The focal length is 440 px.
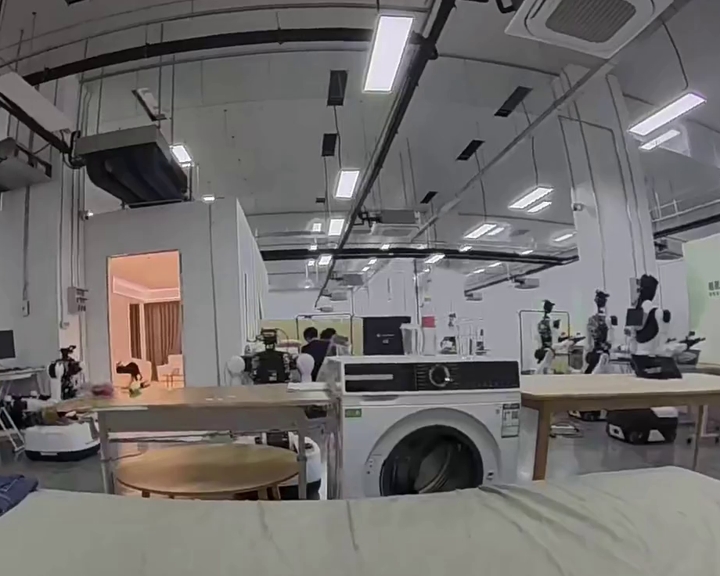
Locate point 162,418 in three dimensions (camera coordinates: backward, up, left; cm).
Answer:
(-129.8, -41.2, 63.6)

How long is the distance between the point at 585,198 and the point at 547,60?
7.208 feet

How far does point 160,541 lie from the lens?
585mm

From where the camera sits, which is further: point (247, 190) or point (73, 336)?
point (247, 190)

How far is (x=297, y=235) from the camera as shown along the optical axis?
8.66 meters

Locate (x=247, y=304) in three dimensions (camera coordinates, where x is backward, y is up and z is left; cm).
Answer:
(-667.4, -22.3, 169.6)

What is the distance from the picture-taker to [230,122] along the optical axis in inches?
307.03

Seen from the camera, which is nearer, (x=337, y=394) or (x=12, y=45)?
(x=337, y=394)

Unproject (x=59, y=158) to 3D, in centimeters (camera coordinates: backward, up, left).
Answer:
(-522.4, 208.5, 399.5)

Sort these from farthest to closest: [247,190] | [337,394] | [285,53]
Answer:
[247,190] > [285,53] > [337,394]

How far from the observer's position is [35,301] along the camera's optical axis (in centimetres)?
487.6

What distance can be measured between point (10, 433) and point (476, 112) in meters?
8.89

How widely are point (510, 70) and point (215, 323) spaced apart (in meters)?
6.19

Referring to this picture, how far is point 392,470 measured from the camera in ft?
4.28

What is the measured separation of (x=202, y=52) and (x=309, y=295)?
14.875ft

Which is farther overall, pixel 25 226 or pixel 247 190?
pixel 247 190

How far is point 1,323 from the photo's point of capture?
14.698 ft

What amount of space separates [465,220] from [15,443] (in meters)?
8.37

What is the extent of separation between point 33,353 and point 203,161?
17.086 ft

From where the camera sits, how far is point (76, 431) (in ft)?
9.86

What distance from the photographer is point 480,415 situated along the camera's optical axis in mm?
1336

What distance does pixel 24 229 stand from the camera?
16.378ft

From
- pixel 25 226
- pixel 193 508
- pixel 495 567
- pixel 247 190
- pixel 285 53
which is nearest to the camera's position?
pixel 495 567
